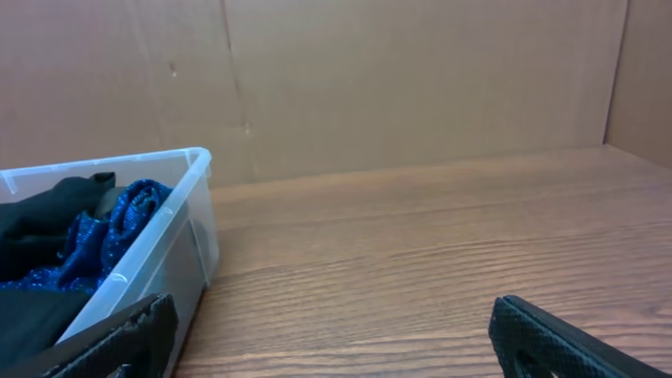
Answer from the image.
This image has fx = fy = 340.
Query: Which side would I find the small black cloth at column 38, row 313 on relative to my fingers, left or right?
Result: Left
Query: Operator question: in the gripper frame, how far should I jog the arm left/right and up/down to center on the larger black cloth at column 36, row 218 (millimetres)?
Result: Left: 251mm and down: 70mm
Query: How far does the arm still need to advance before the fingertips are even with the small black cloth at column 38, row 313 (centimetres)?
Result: 6.2cm
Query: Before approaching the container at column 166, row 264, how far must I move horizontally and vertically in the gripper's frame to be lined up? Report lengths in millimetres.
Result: Left: 132mm and down: 94mm
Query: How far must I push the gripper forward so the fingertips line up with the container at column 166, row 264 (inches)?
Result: 5.7in
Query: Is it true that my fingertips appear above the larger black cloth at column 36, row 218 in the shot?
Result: No
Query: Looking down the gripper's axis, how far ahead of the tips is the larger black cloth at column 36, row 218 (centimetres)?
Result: 17.3cm
